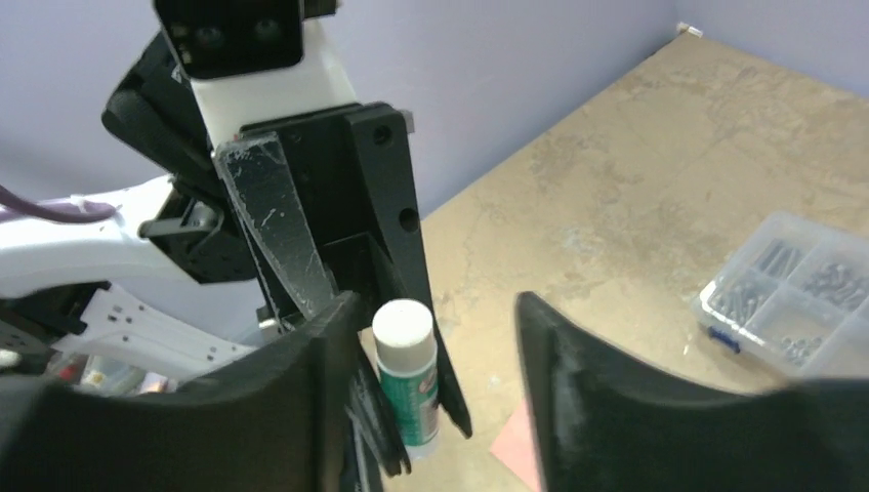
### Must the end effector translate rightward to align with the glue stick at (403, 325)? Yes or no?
no

